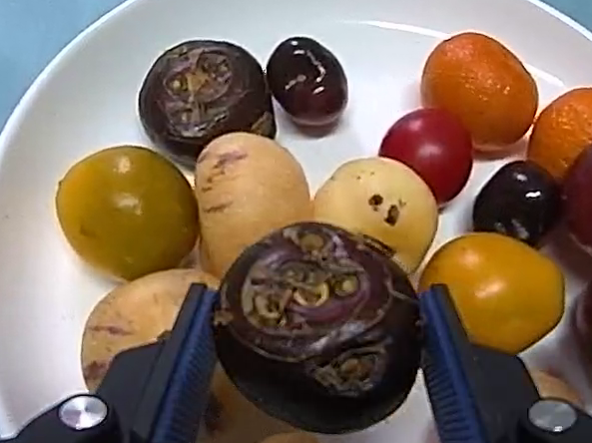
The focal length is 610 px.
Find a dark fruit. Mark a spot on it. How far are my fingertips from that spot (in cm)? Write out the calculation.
Where the fingertips would meet: pixel (313, 301), depth ≈ 13.1 cm
Dark fruit: pixel (317, 316), depth ≈ 10.6 cm
Ahead = object depth - fingertip depth = 10.6 - 13.1 = -2.5 cm
Right of the fingertips ≈ 0.1 cm
Down from the fingertips ≈ -0.4 cm
Straight-line distance = √(ahead² + right² + down²) = √((-2.5)² + 0.1² + (-0.4)²) = 2.5 cm
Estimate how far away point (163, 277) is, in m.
0.147
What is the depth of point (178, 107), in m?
0.192
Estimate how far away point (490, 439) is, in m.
0.075
